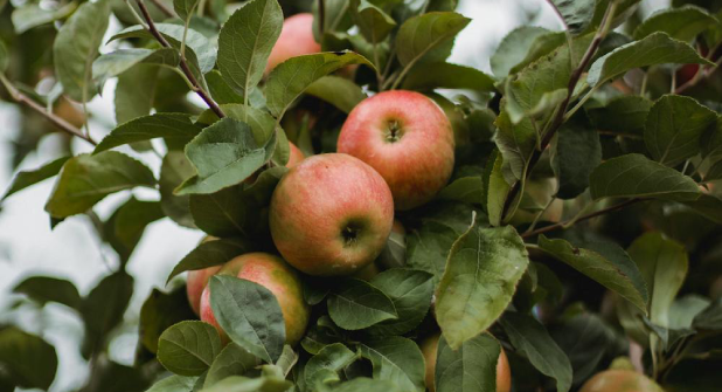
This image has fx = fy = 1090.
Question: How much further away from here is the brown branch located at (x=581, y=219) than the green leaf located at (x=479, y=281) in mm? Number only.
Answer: 116

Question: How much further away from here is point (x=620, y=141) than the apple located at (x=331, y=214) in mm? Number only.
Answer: 133

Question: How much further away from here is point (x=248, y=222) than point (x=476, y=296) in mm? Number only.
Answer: 94

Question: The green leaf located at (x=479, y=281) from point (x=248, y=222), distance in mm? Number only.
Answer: 161

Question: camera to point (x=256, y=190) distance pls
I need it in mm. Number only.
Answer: 652

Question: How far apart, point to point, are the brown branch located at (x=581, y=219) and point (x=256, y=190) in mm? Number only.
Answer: 214

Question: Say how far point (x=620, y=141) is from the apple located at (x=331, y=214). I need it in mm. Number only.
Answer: 246

